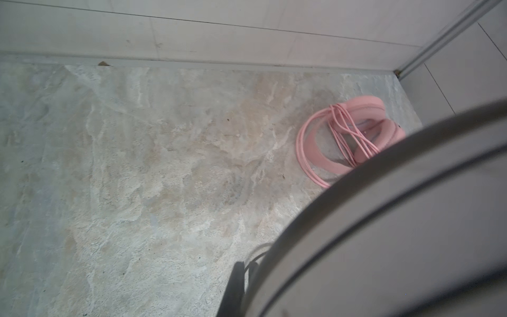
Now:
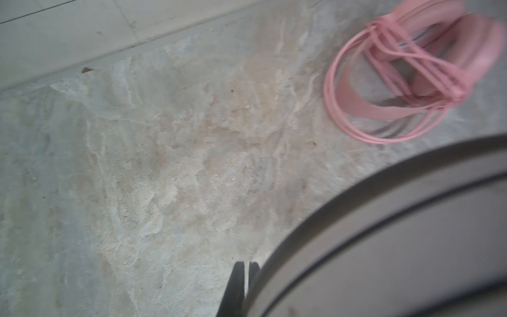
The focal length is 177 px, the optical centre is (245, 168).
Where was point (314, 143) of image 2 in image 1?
[283, 177]
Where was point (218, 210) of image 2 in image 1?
[196, 212]
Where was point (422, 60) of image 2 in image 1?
[360, 139]
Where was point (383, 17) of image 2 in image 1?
[340, 104]
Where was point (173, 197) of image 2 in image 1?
[157, 192]
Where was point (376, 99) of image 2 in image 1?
[330, 157]
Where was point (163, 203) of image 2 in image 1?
[147, 195]
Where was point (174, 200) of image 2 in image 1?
[158, 194]
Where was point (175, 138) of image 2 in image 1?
[171, 143]
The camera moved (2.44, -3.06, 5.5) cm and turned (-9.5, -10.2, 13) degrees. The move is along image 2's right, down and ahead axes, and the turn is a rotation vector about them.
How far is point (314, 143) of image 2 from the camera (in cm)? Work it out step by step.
In image 1: (283, 177)
Lens distortion: small
Without the rotation = (283, 177) rotated by (9.5, 10.2, -13) degrees = (316, 134)
Parallax in y = 134 - 143 = -9 px, too small to triangulate
Estimated depth ≈ 29.8 cm
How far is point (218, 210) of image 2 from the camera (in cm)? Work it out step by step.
In image 1: (196, 212)
Lens distortion: small
Without the rotation = (196, 212) rotated by (9.5, 10.2, -13) degrees = (237, 187)
Parallax in y = 187 - 210 = -23 px
Pixels from centre = 187 - 168 = 19 px
Depth = (focal length * move down - pixels from centre * move ahead) / parallax = (177 * (-3.06) - 19 * 5.5) / (-23) = (-541.62 - 104.5) / (-23) = -646.12 / (-23) = 28.1 cm
